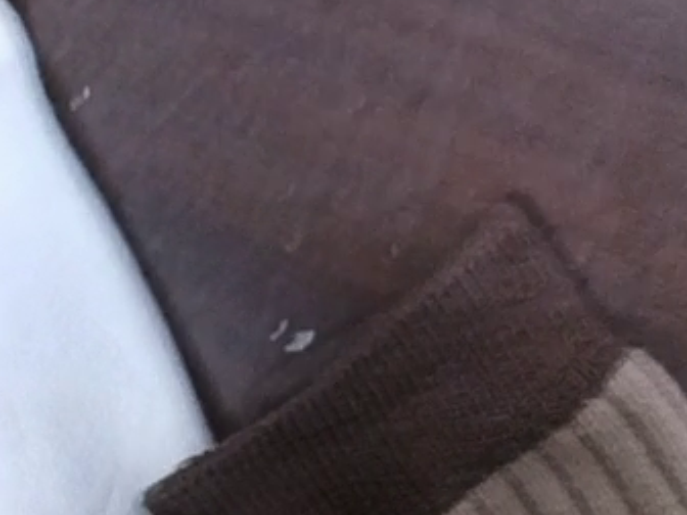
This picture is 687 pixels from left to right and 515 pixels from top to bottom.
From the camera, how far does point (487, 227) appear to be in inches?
4.03

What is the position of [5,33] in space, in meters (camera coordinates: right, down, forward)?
(-0.061, -0.040, 0.110)

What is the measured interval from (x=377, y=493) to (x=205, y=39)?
0.076 m

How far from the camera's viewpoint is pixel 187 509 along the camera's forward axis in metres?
0.098

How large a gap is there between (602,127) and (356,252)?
4.3cm

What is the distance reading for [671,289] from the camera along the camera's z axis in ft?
0.325

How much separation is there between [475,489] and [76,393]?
0.206 ft

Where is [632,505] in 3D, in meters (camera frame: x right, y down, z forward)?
(0.043, 0.037, 0.093)

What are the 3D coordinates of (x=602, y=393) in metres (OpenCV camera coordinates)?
(0.038, 0.020, 0.096)

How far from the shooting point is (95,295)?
10.6 cm

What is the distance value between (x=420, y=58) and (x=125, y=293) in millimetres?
59

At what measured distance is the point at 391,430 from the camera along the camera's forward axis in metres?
0.099

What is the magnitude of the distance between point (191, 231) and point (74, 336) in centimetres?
2.5

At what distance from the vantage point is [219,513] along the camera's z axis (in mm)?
98

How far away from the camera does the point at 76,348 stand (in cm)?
10.4

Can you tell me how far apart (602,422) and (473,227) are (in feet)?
0.114

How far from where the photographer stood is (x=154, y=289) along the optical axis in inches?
4.23

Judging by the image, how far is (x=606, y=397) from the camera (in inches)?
3.75
